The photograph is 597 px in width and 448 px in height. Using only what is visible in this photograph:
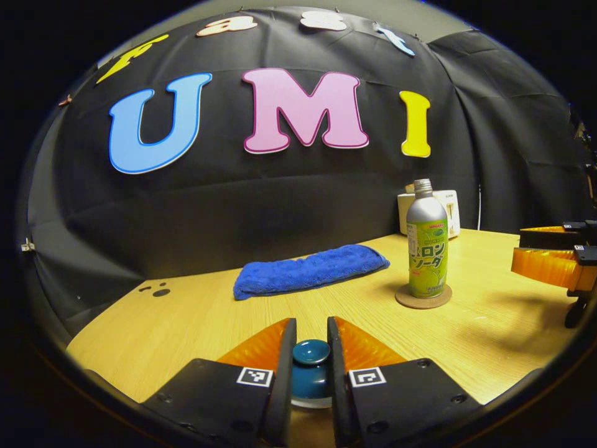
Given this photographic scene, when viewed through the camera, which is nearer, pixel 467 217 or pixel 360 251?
pixel 360 251

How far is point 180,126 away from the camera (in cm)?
39.1

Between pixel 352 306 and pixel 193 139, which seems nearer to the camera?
pixel 352 306

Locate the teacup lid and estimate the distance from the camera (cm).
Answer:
(311, 367), 8.4 cm

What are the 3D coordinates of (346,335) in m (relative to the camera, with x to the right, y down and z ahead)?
(0.029, 0.079, 0.103)

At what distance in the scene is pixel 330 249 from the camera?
0.597m

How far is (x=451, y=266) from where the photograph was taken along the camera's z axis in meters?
0.308

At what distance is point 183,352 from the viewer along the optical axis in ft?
0.604

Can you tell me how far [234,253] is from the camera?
0.533 metres

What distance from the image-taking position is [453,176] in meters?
0.606

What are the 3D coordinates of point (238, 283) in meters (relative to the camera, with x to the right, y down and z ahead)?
(-0.131, 0.144, 0.399)

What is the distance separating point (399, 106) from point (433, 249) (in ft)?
2.032

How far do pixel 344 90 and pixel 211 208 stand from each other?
1.812 feet

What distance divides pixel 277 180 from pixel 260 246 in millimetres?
212

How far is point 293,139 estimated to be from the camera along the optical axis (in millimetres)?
486

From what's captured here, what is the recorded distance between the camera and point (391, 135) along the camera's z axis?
541 mm

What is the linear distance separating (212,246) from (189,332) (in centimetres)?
30.4

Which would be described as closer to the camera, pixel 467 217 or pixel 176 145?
pixel 176 145
